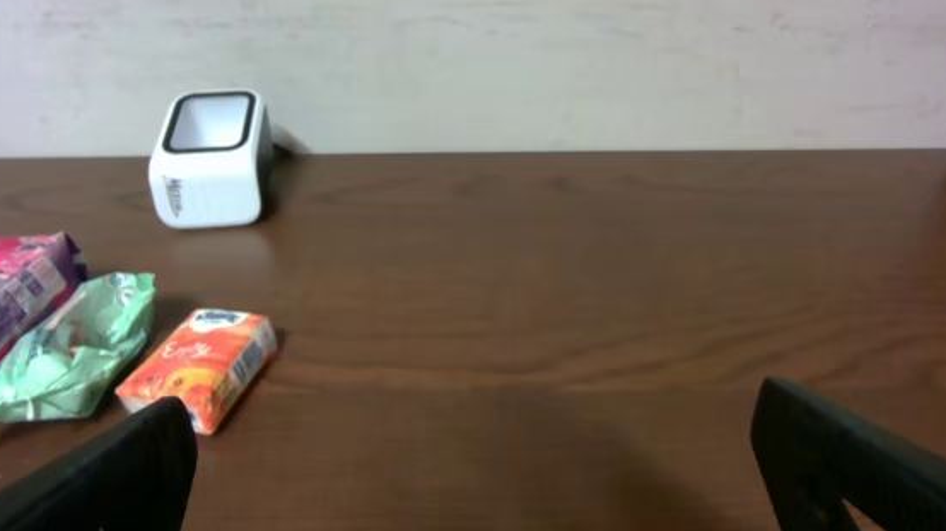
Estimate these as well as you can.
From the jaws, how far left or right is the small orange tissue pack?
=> 14.1 centimeters to the left
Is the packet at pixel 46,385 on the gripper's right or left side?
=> left
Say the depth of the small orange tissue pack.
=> approx. 29.5 centimeters
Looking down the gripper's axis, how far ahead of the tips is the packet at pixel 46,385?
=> approx. 15.0 centimeters
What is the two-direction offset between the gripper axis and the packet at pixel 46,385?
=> 21.2 centimeters to the left; 11.4 centimeters down
